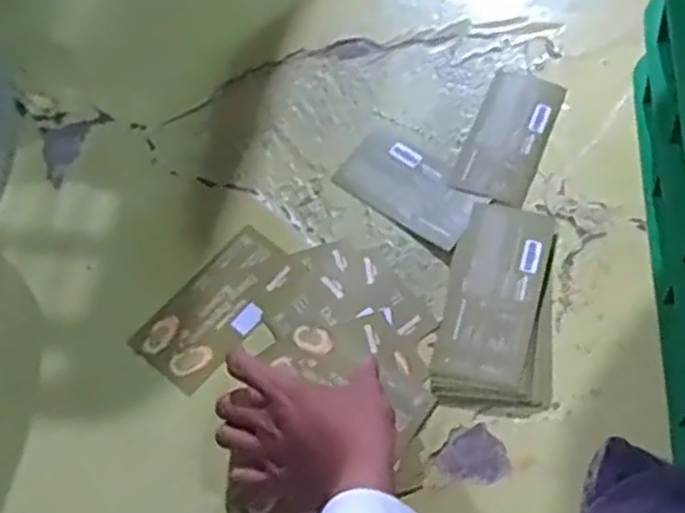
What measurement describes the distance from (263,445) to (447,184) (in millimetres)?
262

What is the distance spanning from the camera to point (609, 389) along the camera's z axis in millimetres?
567

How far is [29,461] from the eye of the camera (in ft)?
2.119

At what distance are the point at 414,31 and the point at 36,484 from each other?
19.12 inches

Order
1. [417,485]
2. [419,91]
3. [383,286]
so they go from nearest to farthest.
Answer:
[417,485] < [383,286] < [419,91]

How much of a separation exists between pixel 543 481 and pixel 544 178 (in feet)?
0.841

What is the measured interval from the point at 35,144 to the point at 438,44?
0.366m

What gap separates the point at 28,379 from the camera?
670 millimetres

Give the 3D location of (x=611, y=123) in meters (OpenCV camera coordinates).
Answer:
(0.242, -0.120, 0.649)

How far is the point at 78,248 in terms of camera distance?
708mm

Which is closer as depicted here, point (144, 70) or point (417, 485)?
point (417, 485)

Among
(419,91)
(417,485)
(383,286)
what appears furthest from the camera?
(419,91)

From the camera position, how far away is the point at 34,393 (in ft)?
2.181

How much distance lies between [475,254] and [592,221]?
10.4 centimetres

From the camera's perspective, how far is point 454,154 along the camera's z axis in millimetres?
673

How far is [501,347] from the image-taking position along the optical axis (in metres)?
0.577

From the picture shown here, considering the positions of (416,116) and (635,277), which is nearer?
(635,277)

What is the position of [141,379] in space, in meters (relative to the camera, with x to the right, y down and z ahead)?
(-0.143, 0.093, 0.647)

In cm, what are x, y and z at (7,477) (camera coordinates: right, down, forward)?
(-23.3, 16.1, 64.9)

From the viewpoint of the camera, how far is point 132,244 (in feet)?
2.293

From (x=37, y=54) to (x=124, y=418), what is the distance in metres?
0.368

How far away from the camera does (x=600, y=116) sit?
0.657 metres
